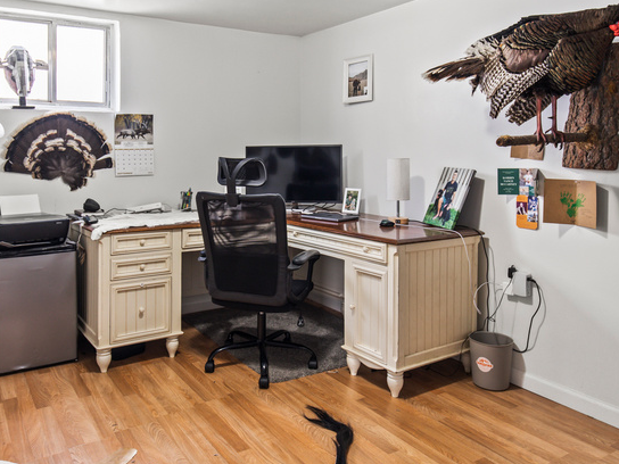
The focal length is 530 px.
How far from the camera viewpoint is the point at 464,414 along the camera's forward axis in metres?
2.75

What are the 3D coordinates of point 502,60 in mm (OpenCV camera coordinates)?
(912, -825, 2551)

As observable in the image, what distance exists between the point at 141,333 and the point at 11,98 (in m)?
1.85

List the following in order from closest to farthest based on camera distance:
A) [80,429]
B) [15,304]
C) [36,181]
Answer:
[80,429] → [15,304] → [36,181]

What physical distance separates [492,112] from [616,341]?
1.24 metres

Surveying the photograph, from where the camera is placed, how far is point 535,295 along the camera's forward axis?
118 inches

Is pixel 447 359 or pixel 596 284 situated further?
pixel 447 359

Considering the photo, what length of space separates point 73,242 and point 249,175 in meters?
1.34

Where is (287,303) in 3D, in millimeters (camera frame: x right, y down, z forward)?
(-136, 393, 2991)

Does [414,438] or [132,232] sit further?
[132,232]

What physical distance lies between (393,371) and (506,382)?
678mm

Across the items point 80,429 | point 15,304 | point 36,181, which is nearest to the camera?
point 80,429

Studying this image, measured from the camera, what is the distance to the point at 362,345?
10.0ft

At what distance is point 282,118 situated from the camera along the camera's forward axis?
4623 millimetres

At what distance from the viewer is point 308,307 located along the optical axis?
4.49 meters

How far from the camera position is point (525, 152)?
295 centimetres

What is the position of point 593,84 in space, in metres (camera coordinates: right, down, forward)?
(1.34, -0.71, 2.58)

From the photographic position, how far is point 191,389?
2.92m

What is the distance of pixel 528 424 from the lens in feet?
8.74

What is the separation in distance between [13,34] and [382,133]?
2.70 m

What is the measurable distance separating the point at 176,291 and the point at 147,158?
117 centimetres

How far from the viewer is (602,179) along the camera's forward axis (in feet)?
8.67

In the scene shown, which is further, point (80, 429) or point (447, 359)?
point (447, 359)
